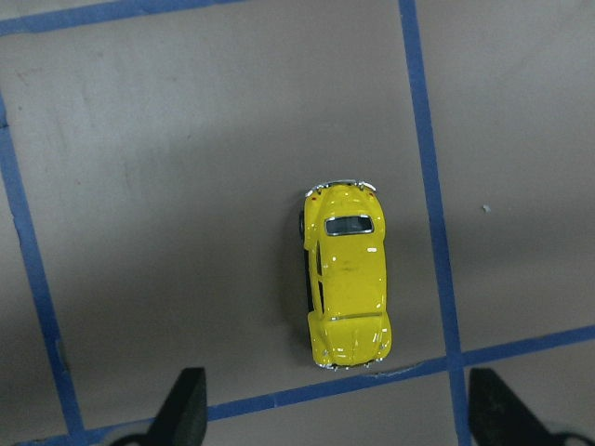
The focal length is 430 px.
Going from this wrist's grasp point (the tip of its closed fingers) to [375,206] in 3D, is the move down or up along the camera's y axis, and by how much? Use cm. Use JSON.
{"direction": "up", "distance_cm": 6.7}

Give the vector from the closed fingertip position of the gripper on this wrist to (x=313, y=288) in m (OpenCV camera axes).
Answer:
(-0.005, -0.022, 0.078)

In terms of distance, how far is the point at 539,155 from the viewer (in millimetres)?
265

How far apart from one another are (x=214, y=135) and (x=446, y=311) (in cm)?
17.9

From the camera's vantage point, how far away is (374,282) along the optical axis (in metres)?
0.232

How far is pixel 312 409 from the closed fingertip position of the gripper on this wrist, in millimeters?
128

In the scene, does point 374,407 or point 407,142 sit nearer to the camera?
point 407,142

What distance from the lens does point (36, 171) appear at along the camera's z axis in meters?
0.240

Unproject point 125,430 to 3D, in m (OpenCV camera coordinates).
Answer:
(-0.108, 0.128, 0.264)

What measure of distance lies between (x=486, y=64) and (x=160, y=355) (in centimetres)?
26.2

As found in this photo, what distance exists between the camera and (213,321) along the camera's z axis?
0.260m

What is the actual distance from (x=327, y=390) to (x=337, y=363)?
3.7 cm

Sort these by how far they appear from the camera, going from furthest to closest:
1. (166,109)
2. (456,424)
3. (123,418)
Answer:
(456,424) > (123,418) > (166,109)

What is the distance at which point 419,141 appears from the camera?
25.7 centimetres

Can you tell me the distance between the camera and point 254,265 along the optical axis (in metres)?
0.258

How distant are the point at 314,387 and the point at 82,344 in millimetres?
143

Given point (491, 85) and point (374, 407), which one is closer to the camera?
point (491, 85)

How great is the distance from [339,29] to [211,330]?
0.630 feet

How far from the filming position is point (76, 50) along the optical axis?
23.4 centimetres

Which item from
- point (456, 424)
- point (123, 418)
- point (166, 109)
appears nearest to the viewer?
point (166, 109)

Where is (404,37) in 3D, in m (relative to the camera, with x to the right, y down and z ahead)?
(0.060, -0.107, 0.249)

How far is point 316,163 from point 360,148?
28 millimetres

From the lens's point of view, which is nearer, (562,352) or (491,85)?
(491,85)

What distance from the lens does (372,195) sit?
24.3 centimetres

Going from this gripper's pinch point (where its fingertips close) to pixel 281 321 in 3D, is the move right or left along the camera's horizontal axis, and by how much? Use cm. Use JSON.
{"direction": "left", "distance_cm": 2.4}

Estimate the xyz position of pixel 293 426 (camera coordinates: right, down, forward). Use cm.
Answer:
(-0.5, 13.0, 27.3)

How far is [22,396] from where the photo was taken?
10.06 inches
